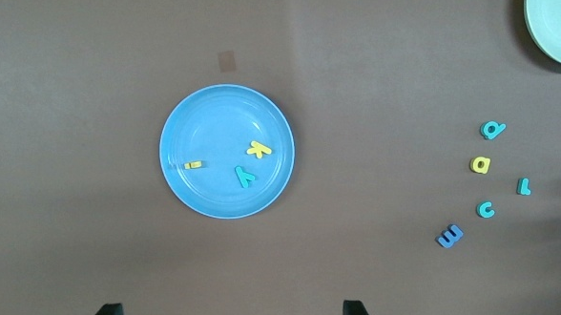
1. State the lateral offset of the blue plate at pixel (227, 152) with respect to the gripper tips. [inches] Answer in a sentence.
Lining my fingers up with the blue plate at pixel (227, 152) takes a sideways move of 1.5in left.
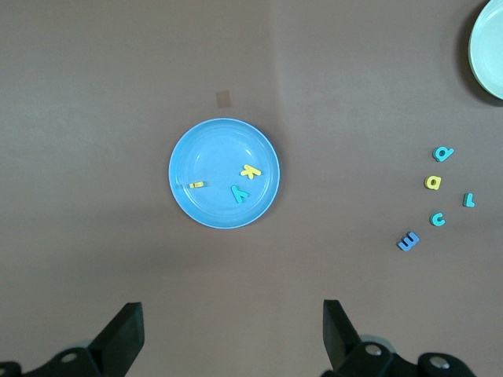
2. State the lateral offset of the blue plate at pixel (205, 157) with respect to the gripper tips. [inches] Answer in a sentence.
Lining my fingers up with the blue plate at pixel (205, 157) takes a sideways move of 3.1in left.
